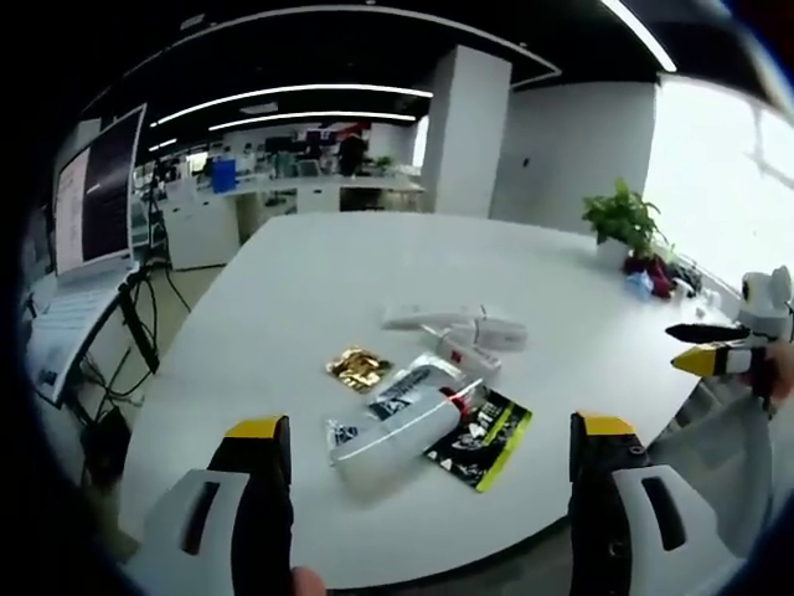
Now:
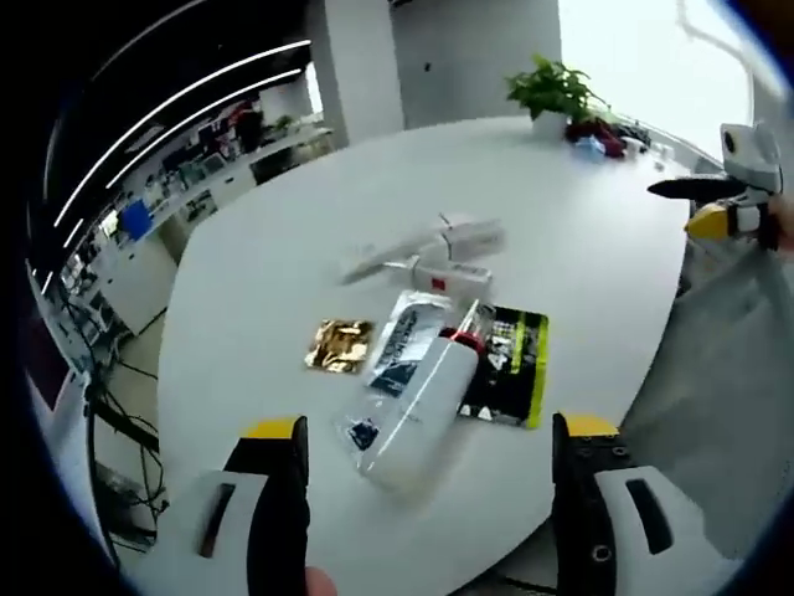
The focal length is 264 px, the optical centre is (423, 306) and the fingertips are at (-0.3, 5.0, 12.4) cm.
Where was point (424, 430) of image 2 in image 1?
[396, 450]
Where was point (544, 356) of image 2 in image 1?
[514, 442]
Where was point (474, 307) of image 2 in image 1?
[475, 384]
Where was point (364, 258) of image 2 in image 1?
[406, 314]
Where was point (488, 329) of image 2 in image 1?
[477, 403]
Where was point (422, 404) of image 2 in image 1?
[404, 434]
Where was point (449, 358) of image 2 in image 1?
[441, 411]
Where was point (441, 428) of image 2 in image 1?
[407, 458]
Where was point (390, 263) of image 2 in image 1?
[425, 327]
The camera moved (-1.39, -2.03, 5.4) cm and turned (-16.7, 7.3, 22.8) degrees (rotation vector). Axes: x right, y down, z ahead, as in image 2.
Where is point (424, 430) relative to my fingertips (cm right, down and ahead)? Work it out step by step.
Same point in image 1: (396, 450)
Lens distortion: too large to triangulate
Estimated depth ≈ 16.7 cm
Right of the camera ≈ 0.1 cm
Down from the camera ≈ 8.5 cm
From the fingertips = (right, down, depth) - fingertips = (0.1, 8.5, 16.7) - (-0.3, 5.0, 12.4) = (0.4, 3.5, 4.3) cm
Between the fingers? no
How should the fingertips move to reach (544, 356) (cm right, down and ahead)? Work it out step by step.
Same point in image 1: (514, 442)
Lens distortion: too large to triangulate
Estimated depth ≈ 22.3 cm
Right of the camera ≈ 11.2 cm
Down from the camera ≈ 4.7 cm
From the fingertips = (right, down, depth) - fingertips = (11.2, 4.7, 22.3) - (-0.3, 5.0, 12.4) = (11.5, -0.3, 9.9) cm
Between the fingers? no
